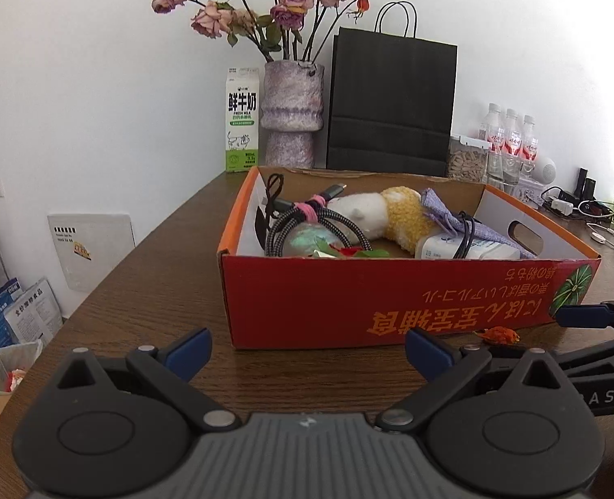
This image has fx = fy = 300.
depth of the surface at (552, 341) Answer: 19.1 centimeters
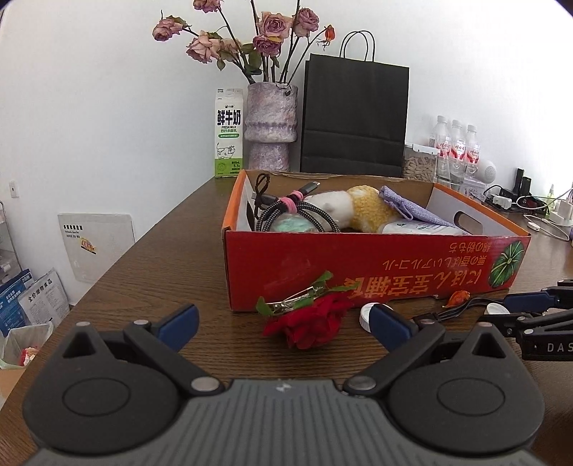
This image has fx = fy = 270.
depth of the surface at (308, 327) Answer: 15.8 centimeters
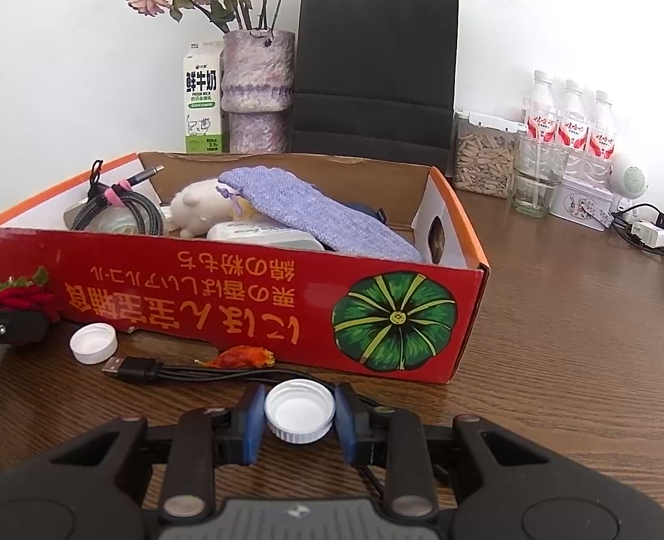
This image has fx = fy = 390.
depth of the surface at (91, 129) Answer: 83.8 centimeters
